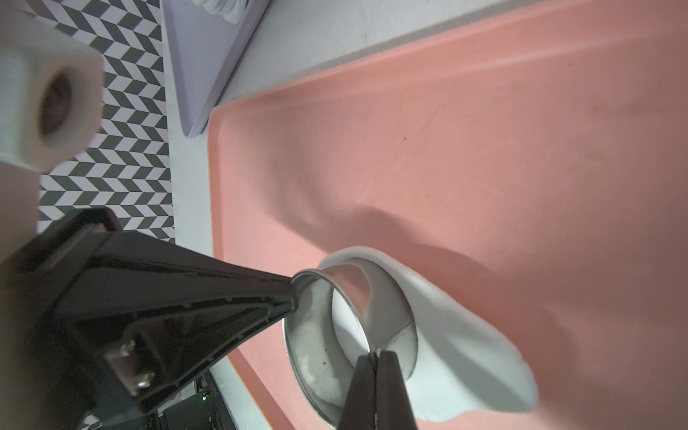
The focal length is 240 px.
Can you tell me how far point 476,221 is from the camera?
9.5cm

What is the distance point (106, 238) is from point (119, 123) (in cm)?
54.7

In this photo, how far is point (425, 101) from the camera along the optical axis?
0.10m

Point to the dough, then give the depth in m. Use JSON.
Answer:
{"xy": [465, 342], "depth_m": 0.097}

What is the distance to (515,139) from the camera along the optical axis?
0.271 ft

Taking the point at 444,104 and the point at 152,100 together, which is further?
the point at 152,100

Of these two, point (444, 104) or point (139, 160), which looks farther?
point (139, 160)

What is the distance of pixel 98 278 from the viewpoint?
0.290ft

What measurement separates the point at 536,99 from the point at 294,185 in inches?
5.56

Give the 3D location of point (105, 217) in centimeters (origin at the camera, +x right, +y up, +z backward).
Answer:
(-12.8, 0.3, -12.2)

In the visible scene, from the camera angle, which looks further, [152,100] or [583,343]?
[152,100]

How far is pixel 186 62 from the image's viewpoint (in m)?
0.32

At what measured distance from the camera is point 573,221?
0.07 meters

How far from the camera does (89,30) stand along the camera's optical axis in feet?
1.37

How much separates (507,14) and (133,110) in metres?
0.66

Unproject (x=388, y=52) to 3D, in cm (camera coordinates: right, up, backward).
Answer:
(1.5, 7.3, -11.1)

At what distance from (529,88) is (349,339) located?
13.3 centimetres

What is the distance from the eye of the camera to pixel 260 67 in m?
0.20
